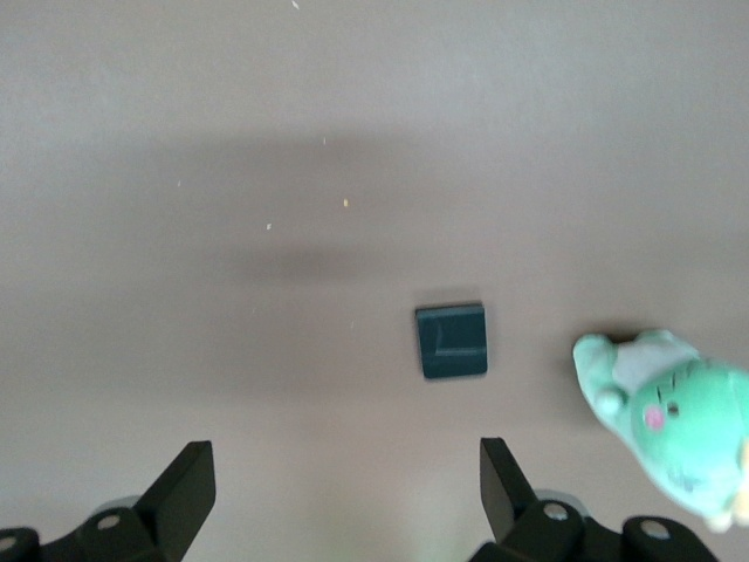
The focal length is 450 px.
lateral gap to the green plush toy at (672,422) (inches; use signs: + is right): +9
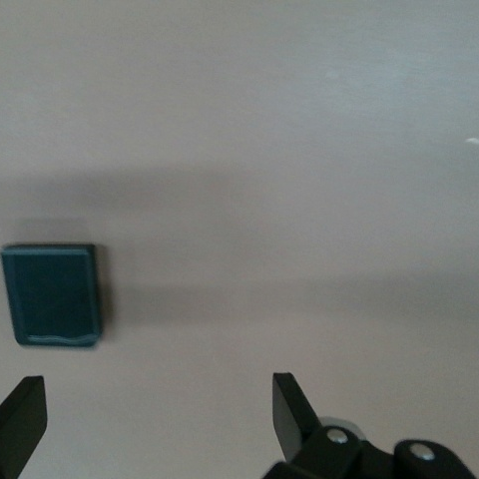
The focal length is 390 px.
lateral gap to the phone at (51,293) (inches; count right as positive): -3
